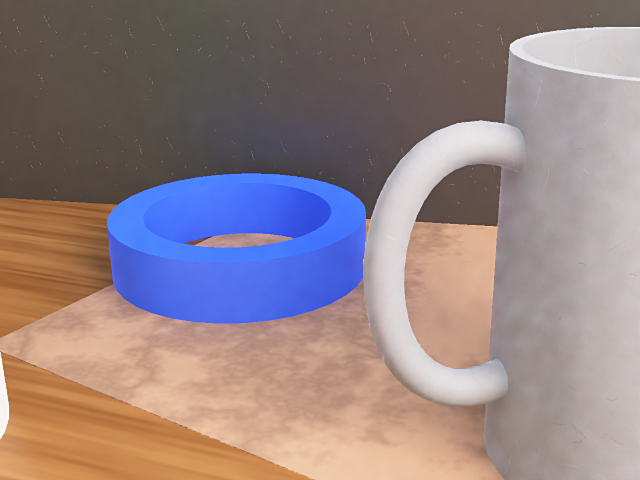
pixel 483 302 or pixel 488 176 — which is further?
pixel 488 176

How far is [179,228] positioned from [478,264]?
0.13m

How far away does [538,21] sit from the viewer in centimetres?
37.6

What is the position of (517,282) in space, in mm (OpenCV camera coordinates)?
(48, 10, 218)

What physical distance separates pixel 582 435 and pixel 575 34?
105 mm

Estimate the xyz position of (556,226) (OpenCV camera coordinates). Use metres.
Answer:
(0.053, -0.003, 0.202)

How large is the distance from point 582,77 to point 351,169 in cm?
23.3

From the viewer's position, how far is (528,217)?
210 millimetres

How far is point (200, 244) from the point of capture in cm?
39.6

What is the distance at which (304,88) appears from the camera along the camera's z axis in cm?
40.6

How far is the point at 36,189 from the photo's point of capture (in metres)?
0.45

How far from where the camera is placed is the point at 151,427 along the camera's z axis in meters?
0.26

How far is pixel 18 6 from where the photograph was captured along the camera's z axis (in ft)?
1.37

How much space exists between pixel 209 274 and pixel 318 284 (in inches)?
1.62

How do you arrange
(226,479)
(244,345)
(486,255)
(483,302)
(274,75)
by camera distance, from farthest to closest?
(274,75) → (486,255) → (483,302) → (244,345) → (226,479)

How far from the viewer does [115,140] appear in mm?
434

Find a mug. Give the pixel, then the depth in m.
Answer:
[543,261], 0.208 m

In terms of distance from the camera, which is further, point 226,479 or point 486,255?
point 486,255
